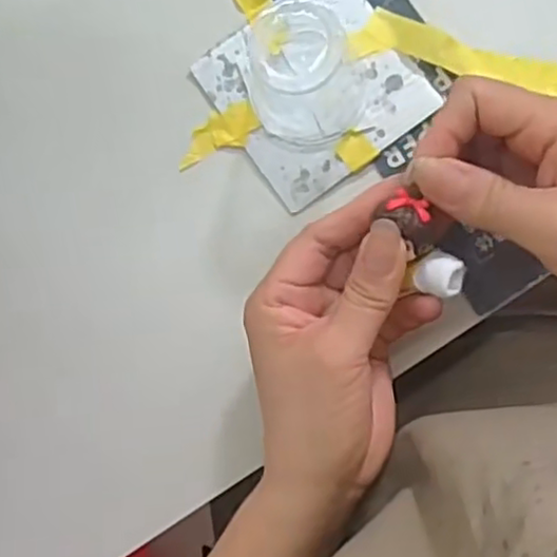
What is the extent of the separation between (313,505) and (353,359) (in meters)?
0.059

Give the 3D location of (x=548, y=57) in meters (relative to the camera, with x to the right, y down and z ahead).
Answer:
(0.128, -0.105, 0.331)

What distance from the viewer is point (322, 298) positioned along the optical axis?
0.996 feet

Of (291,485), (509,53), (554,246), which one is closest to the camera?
(554,246)

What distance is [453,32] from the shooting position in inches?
13.29

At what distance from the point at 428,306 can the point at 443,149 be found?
0.064 m

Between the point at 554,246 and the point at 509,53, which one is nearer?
the point at 554,246

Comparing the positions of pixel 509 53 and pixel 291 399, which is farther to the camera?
pixel 509 53

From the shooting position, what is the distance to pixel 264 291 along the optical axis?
29.7 centimetres

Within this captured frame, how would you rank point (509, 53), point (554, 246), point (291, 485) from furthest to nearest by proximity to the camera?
point (509, 53) > point (291, 485) > point (554, 246)

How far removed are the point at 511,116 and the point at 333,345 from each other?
0.356 feet

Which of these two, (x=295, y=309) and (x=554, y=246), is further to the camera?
(x=295, y=309)

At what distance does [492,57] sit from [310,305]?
0.494 feet

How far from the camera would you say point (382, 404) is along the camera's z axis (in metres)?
0.308

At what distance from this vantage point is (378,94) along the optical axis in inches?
13.24

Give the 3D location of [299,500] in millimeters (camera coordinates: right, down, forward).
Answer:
(8, 85, 278)

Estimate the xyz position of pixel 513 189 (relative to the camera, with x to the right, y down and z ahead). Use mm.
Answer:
(88, -33, 264)

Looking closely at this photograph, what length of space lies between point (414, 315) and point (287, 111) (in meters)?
0.118

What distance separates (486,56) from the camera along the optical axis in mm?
333

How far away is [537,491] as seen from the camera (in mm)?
202

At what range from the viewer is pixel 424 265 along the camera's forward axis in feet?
0.930

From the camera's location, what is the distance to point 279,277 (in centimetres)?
29.6
